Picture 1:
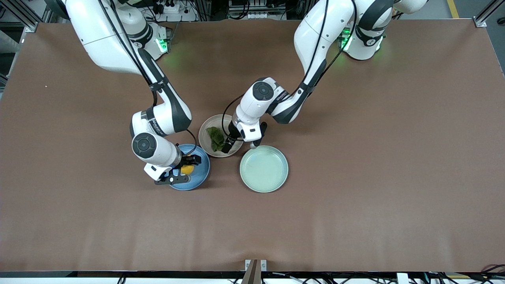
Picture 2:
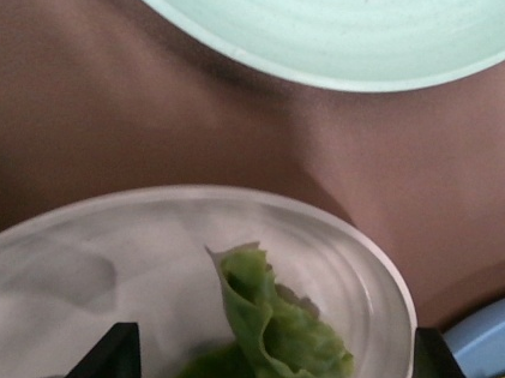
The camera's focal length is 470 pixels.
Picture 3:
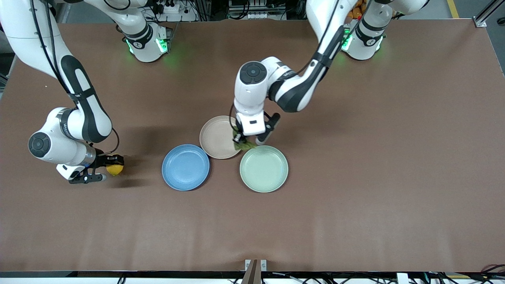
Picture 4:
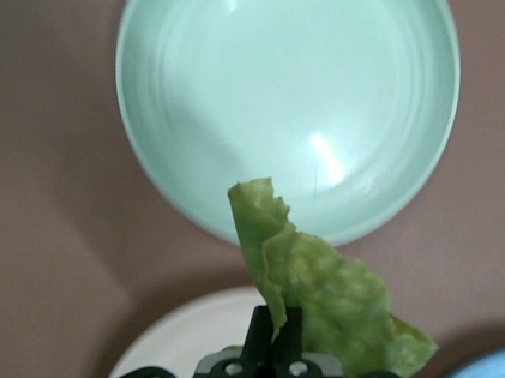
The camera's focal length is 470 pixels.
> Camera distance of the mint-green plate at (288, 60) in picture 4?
11.0 inches
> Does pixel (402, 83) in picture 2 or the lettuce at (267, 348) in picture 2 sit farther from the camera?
the lettuce at (267, 348) in picture 2
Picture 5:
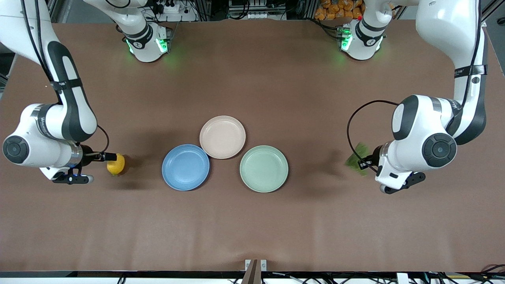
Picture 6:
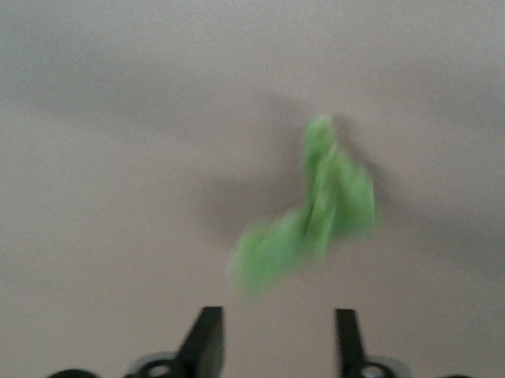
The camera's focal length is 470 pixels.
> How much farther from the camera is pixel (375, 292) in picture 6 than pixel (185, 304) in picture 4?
2.2 inches
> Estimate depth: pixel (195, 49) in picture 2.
5.6 inches
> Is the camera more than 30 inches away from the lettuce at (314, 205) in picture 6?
no
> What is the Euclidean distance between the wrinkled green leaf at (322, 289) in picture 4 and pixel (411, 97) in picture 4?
7.2 inches
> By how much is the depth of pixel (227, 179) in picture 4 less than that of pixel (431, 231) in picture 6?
1.9 inches
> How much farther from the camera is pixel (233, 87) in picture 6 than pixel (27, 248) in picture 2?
7.1 inches
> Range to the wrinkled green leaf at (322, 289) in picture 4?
5.8 inches
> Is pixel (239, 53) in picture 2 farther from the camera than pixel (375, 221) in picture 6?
no
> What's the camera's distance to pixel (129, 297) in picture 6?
16.4 inches
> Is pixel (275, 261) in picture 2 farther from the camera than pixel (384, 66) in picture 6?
no
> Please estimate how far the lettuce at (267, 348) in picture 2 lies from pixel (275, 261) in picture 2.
1.3 inches
